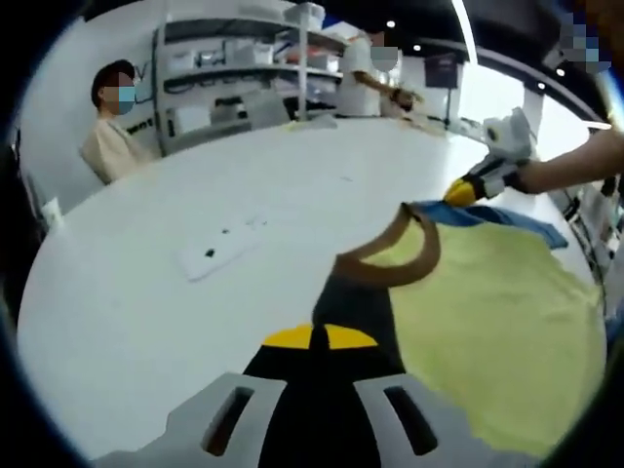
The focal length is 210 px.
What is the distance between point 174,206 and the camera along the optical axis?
25.6 centimetres

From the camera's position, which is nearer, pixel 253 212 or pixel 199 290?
pixel 199 290

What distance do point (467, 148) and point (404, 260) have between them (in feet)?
3.553

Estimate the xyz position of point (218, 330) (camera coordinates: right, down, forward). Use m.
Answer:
(-0.068, 0.066, 0.121)

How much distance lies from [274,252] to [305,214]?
69mm

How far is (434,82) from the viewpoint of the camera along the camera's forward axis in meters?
1.405

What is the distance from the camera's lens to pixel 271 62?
62.71 inches

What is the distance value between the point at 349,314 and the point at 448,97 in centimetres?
232.2

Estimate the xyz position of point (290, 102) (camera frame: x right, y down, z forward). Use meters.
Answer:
(-0.331, -1.621, 2.174)

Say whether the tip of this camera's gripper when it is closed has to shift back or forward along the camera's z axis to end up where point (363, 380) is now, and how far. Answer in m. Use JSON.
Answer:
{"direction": "back", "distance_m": 0.066}

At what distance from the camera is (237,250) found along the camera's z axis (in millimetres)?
187

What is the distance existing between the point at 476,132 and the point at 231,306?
394.9 centimetres

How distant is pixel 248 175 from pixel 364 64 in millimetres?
1305

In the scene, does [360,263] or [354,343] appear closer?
[354,343]

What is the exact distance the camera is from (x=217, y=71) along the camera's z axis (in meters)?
1.294

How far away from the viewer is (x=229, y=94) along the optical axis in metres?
1.892

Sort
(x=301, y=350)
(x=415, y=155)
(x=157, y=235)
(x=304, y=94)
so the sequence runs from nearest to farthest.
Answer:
1. (x=301, y=350)
2. (x=157, y=235)
3. (x=415, y=155)
4. (x=304, y=94)

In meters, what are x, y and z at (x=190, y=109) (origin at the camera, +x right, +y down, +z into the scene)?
(-1.177, -1.163, 1.407)

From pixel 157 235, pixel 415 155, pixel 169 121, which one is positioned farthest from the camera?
pixel 169 121

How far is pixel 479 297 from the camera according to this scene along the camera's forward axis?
0.441 ft

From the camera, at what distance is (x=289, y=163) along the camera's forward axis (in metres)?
0.385

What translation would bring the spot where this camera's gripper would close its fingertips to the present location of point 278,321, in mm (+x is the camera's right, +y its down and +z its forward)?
(-24, 9, 7)

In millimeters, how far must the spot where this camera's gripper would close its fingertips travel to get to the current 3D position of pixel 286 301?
29

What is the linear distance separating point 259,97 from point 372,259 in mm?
1694

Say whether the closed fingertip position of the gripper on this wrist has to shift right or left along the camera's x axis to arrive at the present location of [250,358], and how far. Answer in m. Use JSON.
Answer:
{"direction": "left", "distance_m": 0.039}

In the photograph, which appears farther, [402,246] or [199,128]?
[199,128]

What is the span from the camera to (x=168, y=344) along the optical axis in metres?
0.104
